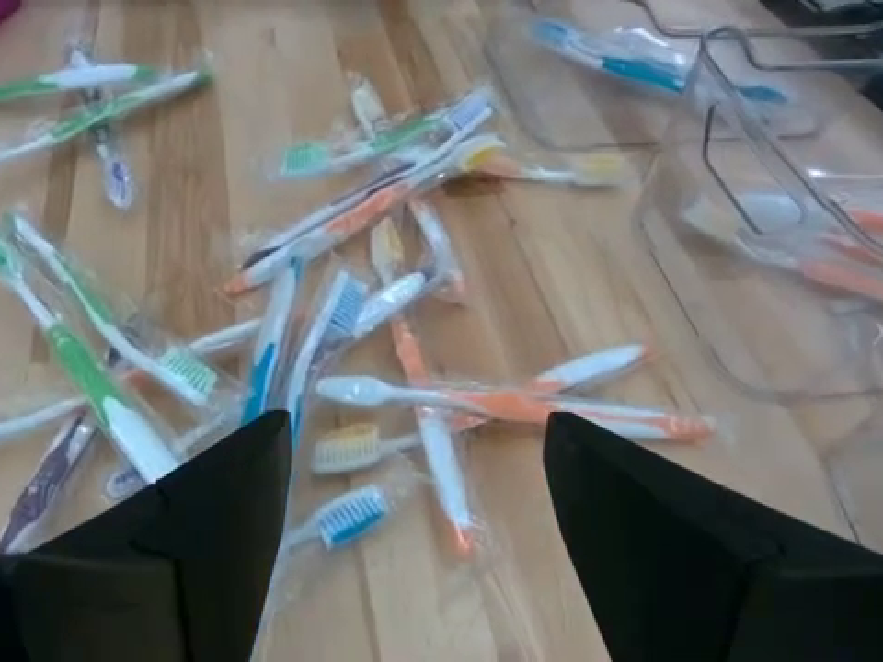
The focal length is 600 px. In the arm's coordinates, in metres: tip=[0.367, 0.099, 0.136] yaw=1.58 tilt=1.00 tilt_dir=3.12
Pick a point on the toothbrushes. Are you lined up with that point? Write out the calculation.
Toothbrushes: at (411, 353)
Spot straight below the gripper: (374, 615)
Gap right in the image ≈ 0.019 m
Gap up in the image ≈ 0.119 m
Image right, in the arm's axes = (cos(yaw), sin(yaw)) = (cos(1.58), sin(1.58)) = (-0.009, 1.000)
Image up, in the arm's axes = (-sin(yaw), cos(yaw)) = (-1.000, -0.009)
Move = gap right × image right + gap up × image up = 0.019 × (-0.009, 1.000) + 0.119 × (-1.000, -0.009) = (-0.119, 0.018) m
Goal = tip + move = (0.367, 0.099) + (-0.119, 0.018) = (0.248, 0.117) m
Length of the move = √((-0.119)² + 0.018²) = 0.120 m
Lined up (within 0.02 m)? 0.120 ≥ 0.02, so no
